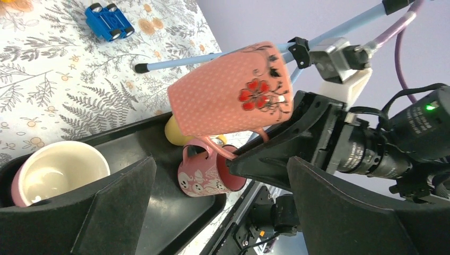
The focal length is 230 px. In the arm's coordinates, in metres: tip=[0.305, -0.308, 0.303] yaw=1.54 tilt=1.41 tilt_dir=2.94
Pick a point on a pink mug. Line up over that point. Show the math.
Pink mug: pixel (232, 98)
Going straight down, the gripper lands at: (76, 203)
Error right in the picture ≈ 0.019 m
Error up in the picture ≈ 0.061 m
Picture right, in the arm's axes = (cos(yaw), sin(yaw)) = (cos(1.54), sin(1.54)) = (0.031, 1.000)
Picture up, in the arm's axes = (-sin(yaw), cos(yaw)) = (-1.000, 0.031)
Move = error right * picture right + error up * picture up = 0.019 * (0.031, 1.000) + 0.061 * (-1.000, 0.031) = (-0.060, 0.021) m
Goal = tip + move = (0.305, -0.308) + (-0.060, 0.021) = (0.245, -0.287) m
Distance to move = sqrt((-0.060)^2 + 0.021^2) = 0.064 m
Lined up to begin with (within 0.02 m)? 0.064 >= 0.02, so no
